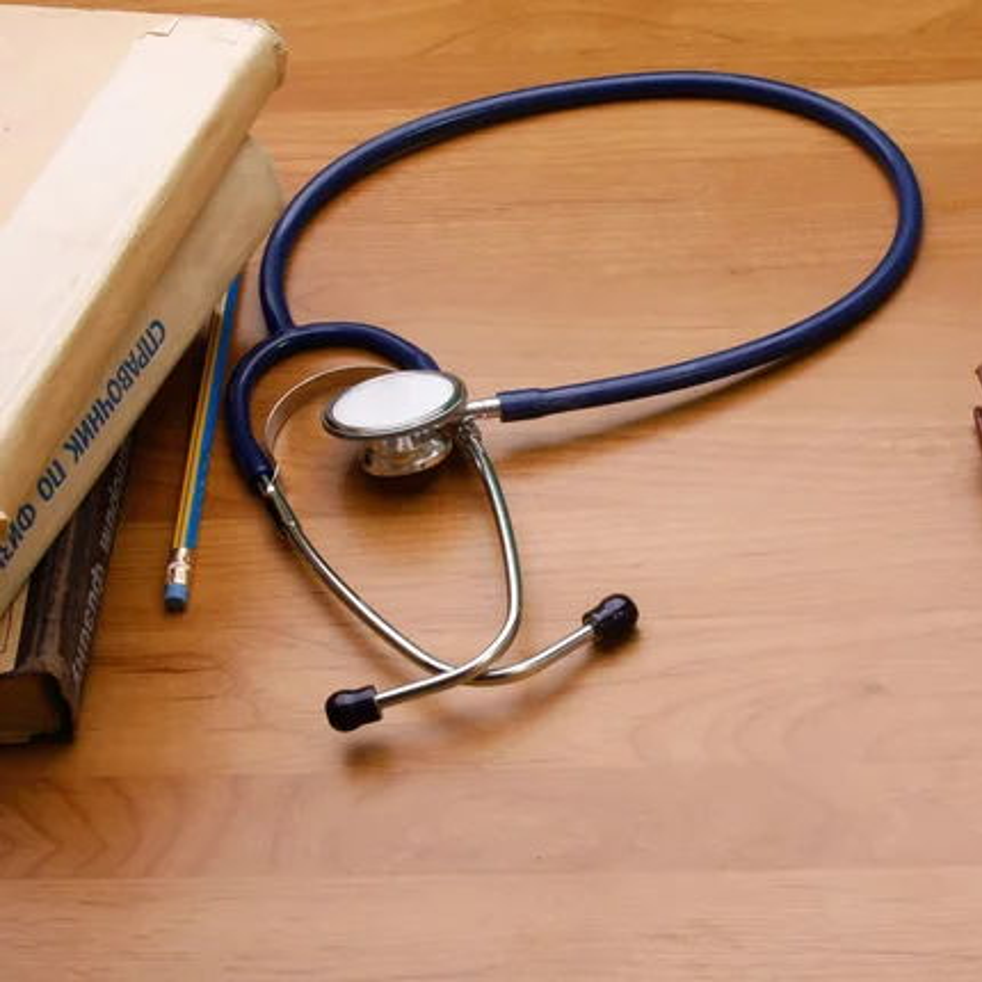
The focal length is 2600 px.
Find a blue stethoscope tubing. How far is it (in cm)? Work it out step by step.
Location: (610, 387)
Edges: (261, 304), (912, 181)
Size in pixels = √((912 − 261)² + (304 − 181)²) = 663 px
Real size ≈ 22.2 cm
Depth = focal length × real size ÷ size in pixels = 2600 × 22.2 ÷ 663 = 87.1 cm
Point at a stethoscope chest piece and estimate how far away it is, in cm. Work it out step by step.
Location: (398, 419)
Edges: (329, 432), (464, 407)
Size in pixels = √((464 − 329)² + (432 − 407)²) = 137 px
Real size ≈ 4.3 cm
Depth = focal length × real size ÷ size in pixels = 2600 × 4.3 ÷ 137 = 81.6 cm
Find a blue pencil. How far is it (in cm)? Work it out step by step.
Location: (199, 451)
Edges: (172, 610), (236, 277)
Size in pixels = √((236 − 172)² + (610 − 277)²) = 339 px
Real size ≈ 10.7 cm
Depth = focal length × real size ÷ size in pixels = 2600 × 10.7 ÷ 339 = 82.1 cm
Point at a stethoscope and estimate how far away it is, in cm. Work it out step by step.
Location: (446, 407)
Edges: (288, 537), (843, 106)
Size in pixels = √((843 − 288)² + (537 − 106)²) = 703 px
Real size ≈ 22.4 cm
Depth = focal length × real size ÷ size in pixels = 2600 × 22.4 ÷ 703 = 82.8 cm
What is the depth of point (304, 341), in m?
0.85
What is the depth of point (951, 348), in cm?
85.1
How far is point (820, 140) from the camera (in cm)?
92.0
